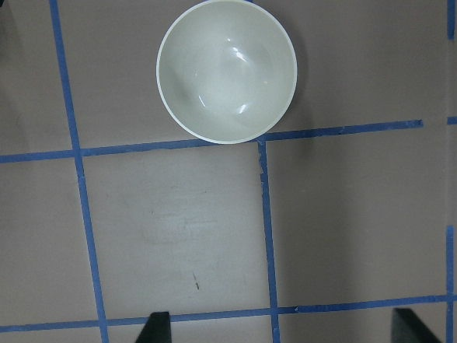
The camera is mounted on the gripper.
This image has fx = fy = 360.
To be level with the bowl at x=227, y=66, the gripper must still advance 31 centimetres.
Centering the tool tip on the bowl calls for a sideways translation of 4 centimetres to the left.
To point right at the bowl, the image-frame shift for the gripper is up.
